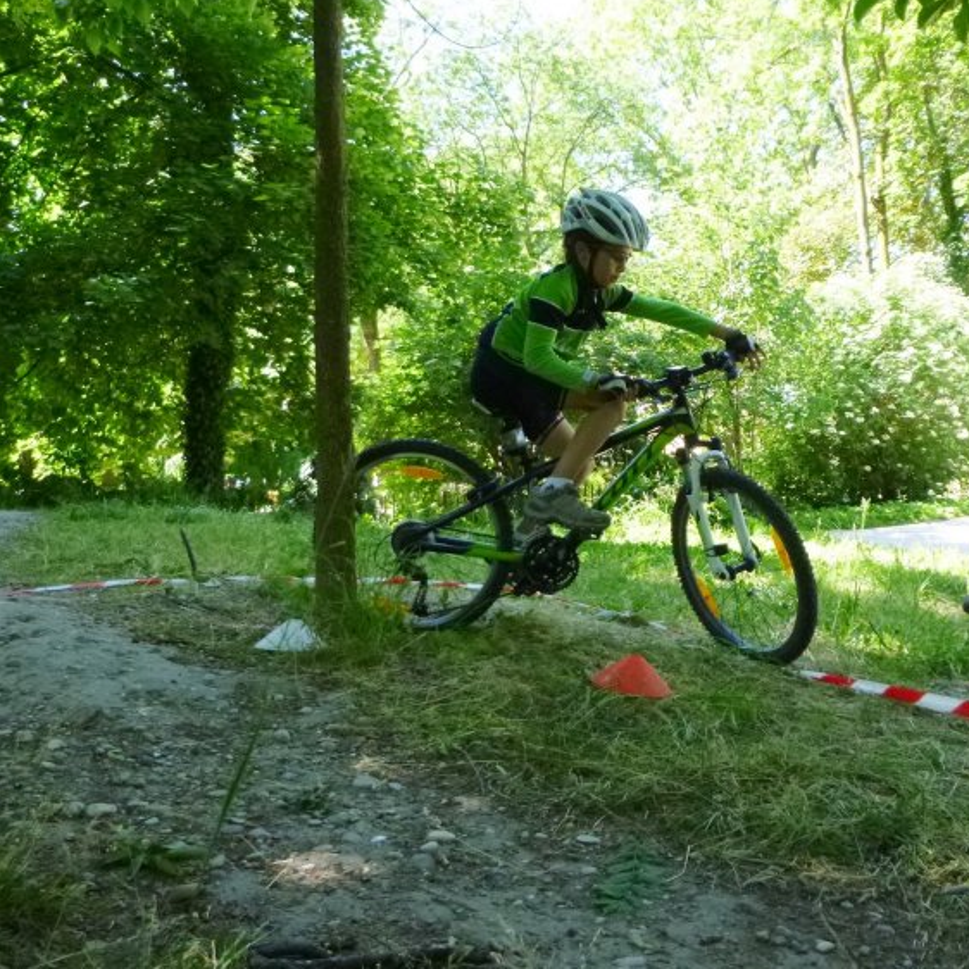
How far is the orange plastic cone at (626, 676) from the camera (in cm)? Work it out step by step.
Edge pixels: (590, 679), (670, 689)
True size ≈ 28.4 cm
Size in pixels = √((670 - 590)² + (689 - 679)²) = 81 px
Focal length ≈ 1030 px
Distance = focal length × true size / size in pixels = 1030 × 28.4 / 81 = 361.1 cm
